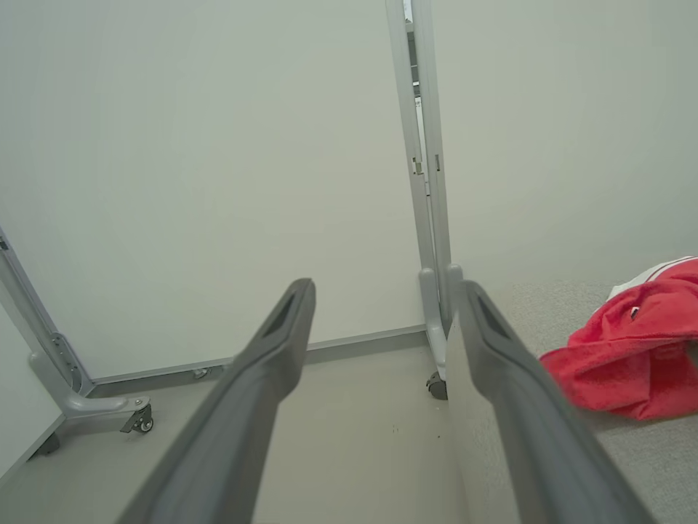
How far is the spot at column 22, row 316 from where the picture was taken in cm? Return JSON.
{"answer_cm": 81.7}

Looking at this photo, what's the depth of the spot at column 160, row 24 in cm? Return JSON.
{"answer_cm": 68.1}

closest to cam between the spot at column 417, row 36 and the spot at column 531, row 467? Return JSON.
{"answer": "spot at column 531, row 467"}

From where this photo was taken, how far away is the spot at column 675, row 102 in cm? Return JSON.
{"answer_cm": 68.6}

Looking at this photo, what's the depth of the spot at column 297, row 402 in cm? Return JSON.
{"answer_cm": 86.0}

